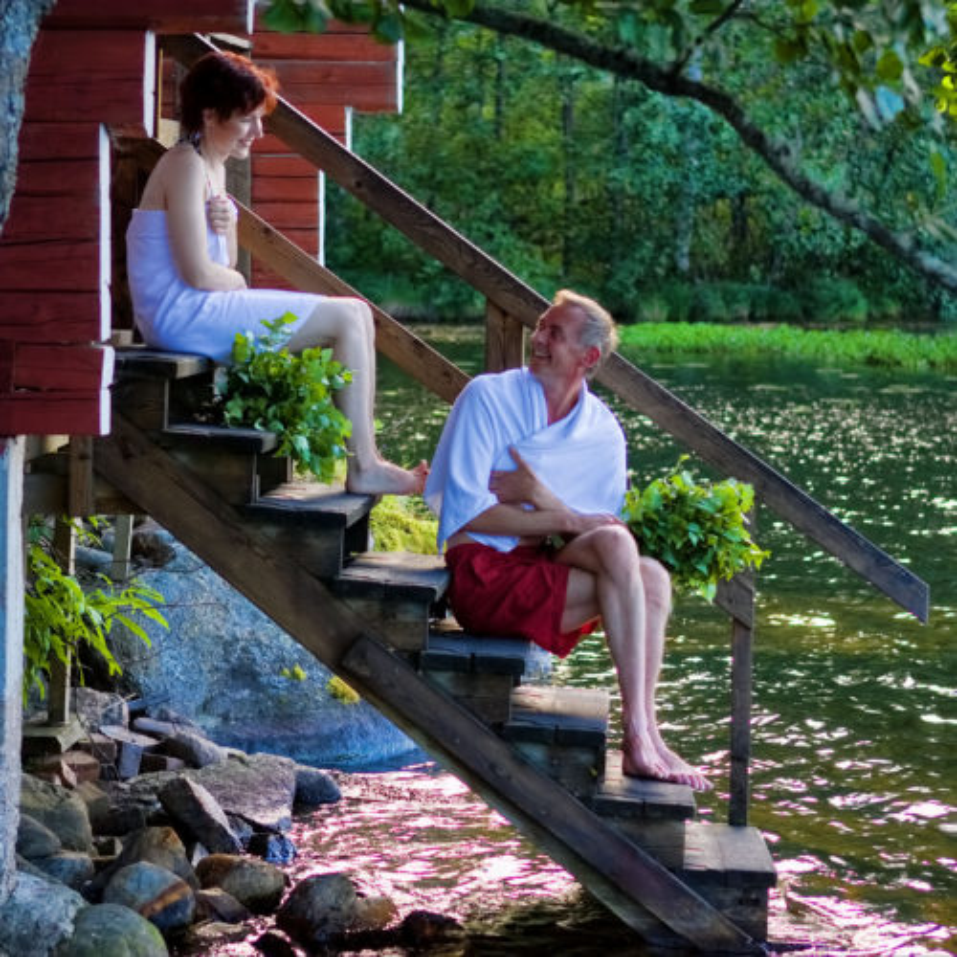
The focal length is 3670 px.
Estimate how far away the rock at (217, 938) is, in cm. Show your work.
Opposite edges: (183, 945), (250, 926)
Actual size ~ 22.4 cm
Apparent size = sqrt((250 - 183)**2 + (945 - 926)**2) = 70 px
Distance = focal length * actual size / apparent size = 3670 * 22.4 / 70 = 1174.4 cm
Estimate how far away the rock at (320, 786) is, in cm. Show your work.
Opposite edges: (294, 791), (341, 791)
Actual size ~ 19.4 cm
Apparent size = 341 - 294 = 47 px
Distance = focal length * actual size / apparent size = 3670 * 19.4 / 47 = 1514.9 cm
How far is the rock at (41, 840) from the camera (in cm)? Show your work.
Opposite edges: (29, 815), (29, 861)
Actual size ~ 15.3 cm
Apparent size = 861 - 815 = 46 px
Distance = focal length * actual size / apparent size = 3670 * 15.3 / 46 = 1220.7 cm
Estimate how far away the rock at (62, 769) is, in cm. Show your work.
Opposite edges: (28, 772), (98, 762)
Actual size ~ 27.7 cm
Apparent size = sqrt((98 - 28)**2 + (772 - 762)**2) = 71 px
Distance = focal length * actual size / apparent size = 3670 * 27.7 / 71 = 1431.8 cm
